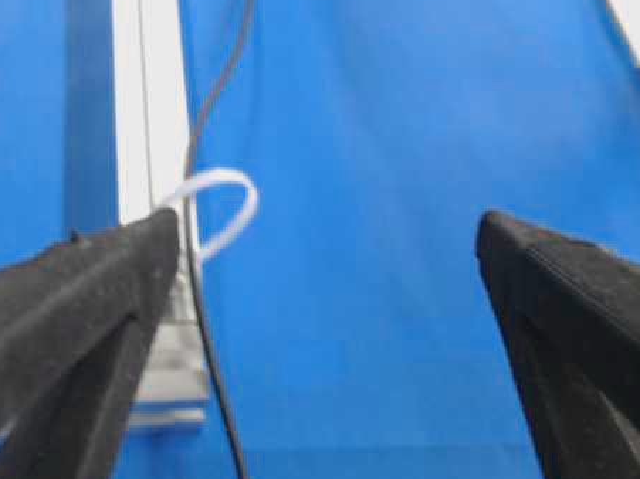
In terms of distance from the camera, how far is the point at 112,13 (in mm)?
454

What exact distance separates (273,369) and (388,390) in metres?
0.047

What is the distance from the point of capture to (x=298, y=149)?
0.428m

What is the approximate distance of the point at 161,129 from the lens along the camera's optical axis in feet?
1.277

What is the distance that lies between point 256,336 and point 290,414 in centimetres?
3.5

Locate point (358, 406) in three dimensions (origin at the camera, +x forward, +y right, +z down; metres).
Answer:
(0.355, 0.015, 0.065)

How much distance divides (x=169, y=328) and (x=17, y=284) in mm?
226

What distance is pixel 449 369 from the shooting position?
1.227ft

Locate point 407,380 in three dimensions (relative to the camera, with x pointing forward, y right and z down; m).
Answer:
(0.367, 0.035, 0.057)

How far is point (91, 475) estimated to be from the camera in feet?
0.400

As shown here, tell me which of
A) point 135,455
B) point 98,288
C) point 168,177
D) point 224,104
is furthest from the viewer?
point 224,104

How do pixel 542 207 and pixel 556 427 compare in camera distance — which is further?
pixel 542 207

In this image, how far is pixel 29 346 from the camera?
9.3 centimetres

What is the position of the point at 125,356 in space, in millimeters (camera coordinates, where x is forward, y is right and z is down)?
(135, -29, 17)

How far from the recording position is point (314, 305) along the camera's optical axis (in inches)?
14.92

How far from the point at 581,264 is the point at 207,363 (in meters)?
0.231

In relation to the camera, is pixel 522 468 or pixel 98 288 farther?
pixel 522 468

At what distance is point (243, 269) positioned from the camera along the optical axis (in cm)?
38.2

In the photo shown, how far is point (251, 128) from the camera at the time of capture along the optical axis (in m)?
0.431

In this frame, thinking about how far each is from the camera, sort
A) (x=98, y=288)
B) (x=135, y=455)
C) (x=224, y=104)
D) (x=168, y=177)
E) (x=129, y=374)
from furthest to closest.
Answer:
1. (x=224, y=104)
2. (x=168, y=177)
3. (x=135, y=455)
4. (x=129, y=374)
5. (x=98, y=288)

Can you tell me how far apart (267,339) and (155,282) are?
22.3 cm

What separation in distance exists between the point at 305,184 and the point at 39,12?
6.34 inches

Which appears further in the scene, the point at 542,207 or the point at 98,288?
the point at 542,207
